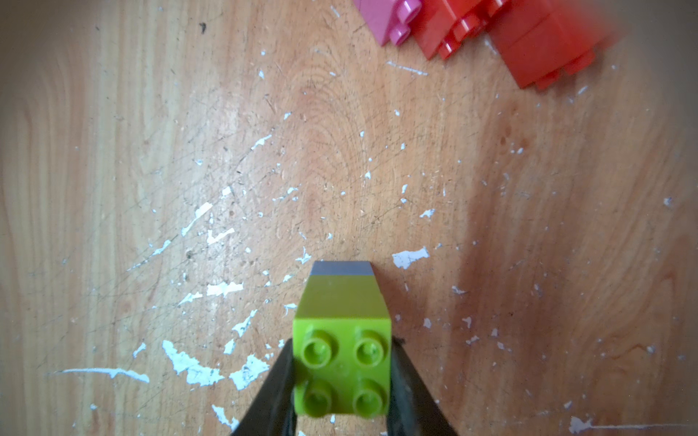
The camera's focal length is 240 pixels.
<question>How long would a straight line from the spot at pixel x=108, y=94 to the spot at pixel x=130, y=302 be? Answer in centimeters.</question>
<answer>10.6 cm</answer>
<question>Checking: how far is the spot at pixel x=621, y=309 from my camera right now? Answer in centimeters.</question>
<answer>13.9 cm</answer>
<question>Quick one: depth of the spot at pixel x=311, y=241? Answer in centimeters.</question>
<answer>13.6 cm</answer>
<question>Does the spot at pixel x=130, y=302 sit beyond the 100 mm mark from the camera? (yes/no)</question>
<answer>yes</answer>
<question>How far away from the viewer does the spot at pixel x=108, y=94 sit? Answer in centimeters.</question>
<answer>12.8 cm</answer>
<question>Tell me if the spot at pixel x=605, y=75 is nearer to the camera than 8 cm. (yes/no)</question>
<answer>no</answer>
